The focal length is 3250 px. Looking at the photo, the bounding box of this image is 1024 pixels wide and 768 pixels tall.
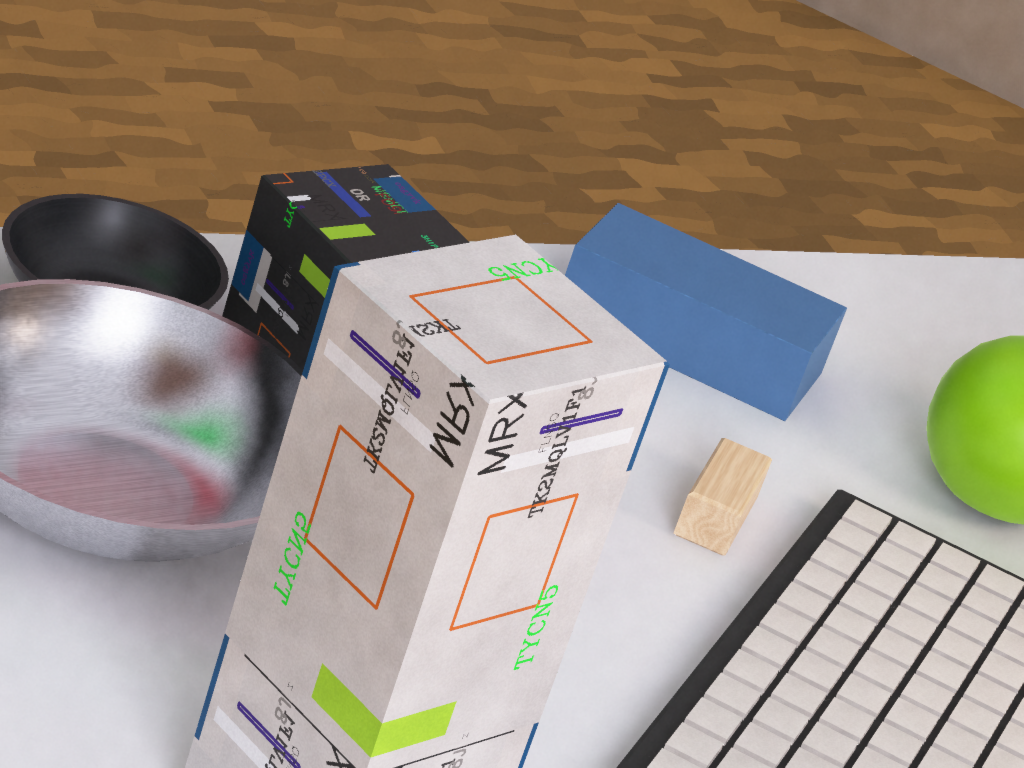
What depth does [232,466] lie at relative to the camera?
1.18 meters

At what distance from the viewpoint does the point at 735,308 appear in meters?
1.34

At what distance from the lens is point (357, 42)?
3.34 meters

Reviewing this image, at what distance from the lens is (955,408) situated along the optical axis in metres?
1.30

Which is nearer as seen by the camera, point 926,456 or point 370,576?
point 370,576

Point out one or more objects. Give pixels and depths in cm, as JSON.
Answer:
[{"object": "bowl", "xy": [135, 420], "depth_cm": 119.6}]

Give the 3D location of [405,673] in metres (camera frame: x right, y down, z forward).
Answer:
(-0.031, 0.084, 0.939)

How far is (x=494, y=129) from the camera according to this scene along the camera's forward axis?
3258mm

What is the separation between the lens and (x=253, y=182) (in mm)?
3022

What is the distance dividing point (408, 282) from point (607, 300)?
0.43 metres

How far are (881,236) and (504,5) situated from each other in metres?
0.51

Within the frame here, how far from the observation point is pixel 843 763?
3.680 feet

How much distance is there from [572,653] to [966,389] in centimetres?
23.0

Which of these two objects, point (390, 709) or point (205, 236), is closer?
point (390, 709)

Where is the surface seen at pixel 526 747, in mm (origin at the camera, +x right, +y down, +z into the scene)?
(4, 113, 1007)

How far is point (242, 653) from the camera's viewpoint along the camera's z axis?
3.250 feet

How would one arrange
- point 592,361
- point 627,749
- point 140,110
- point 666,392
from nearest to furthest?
point 592,361 → point 627,749 → point 666,392 → point 140,110

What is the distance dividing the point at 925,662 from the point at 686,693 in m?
0.11
